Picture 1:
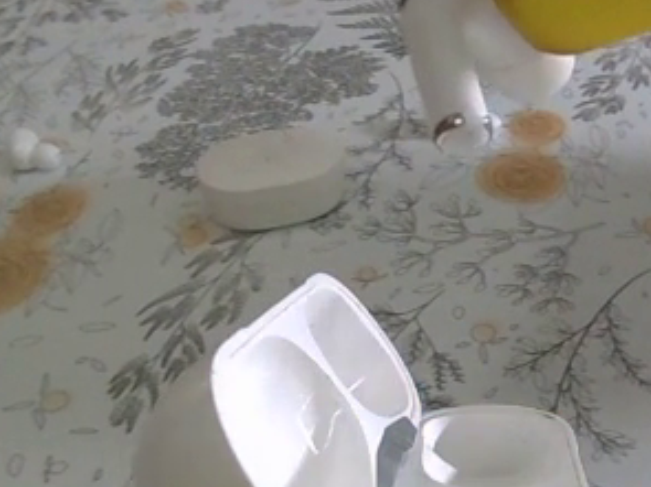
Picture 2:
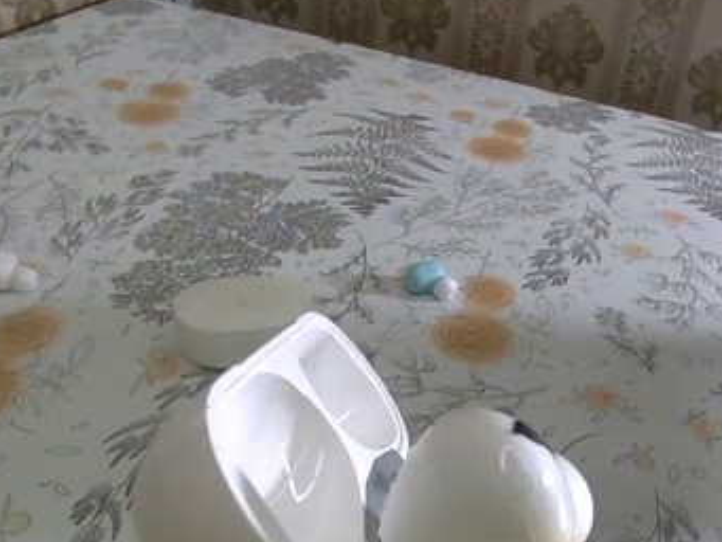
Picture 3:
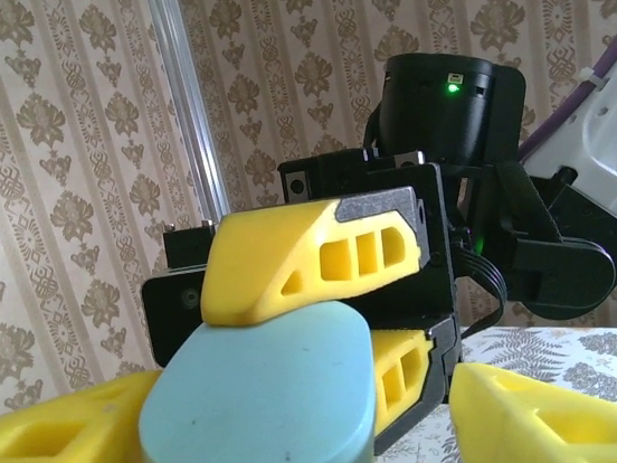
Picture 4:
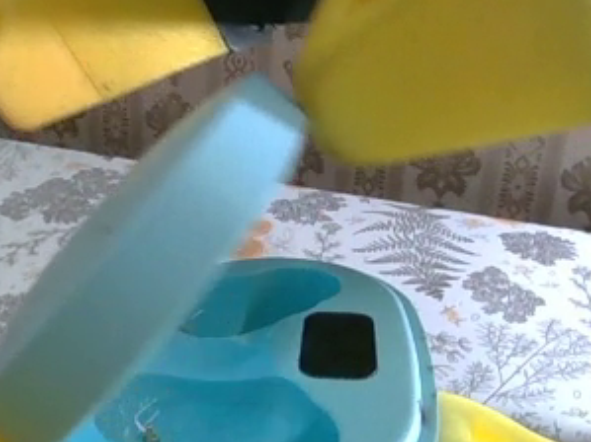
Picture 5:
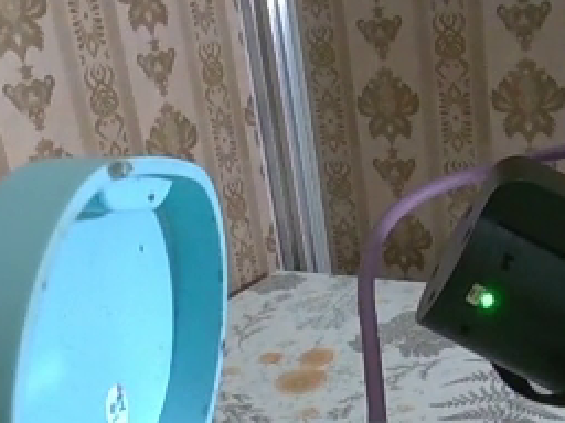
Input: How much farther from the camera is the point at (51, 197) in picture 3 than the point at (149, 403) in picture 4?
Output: 512 millimeters.
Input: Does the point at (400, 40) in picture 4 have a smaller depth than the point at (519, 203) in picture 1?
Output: Yes.
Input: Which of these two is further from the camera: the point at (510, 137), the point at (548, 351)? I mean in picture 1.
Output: The point at (510, 137).
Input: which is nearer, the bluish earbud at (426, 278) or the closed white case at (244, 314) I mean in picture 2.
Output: The closed white case.
